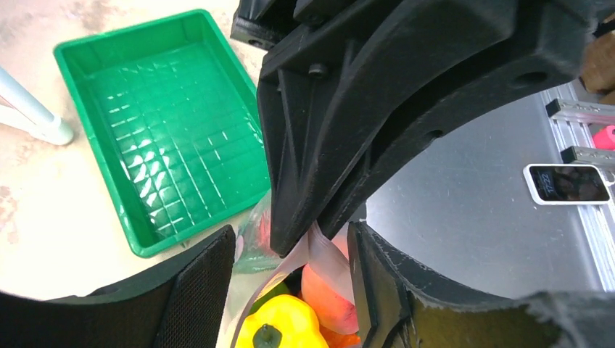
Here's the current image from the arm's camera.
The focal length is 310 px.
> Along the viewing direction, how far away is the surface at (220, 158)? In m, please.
0.499
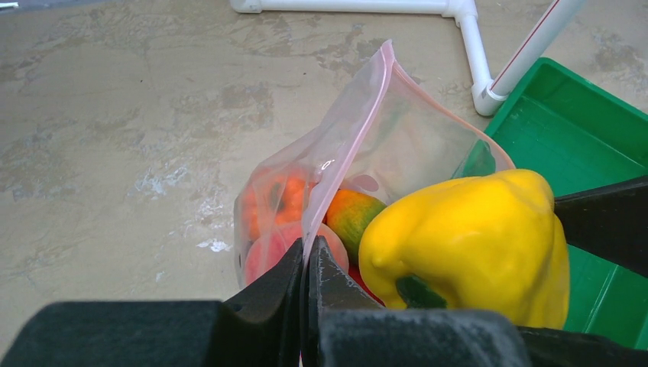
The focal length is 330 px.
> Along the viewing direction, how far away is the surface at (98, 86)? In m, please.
0.472
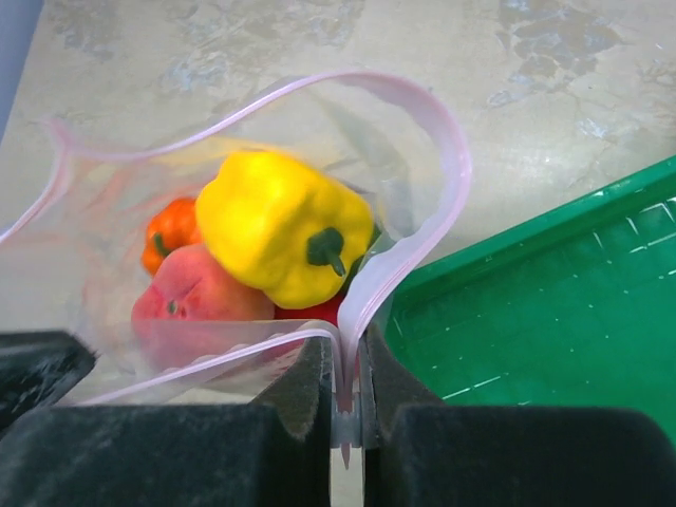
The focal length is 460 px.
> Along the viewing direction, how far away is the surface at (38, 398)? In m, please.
0.143
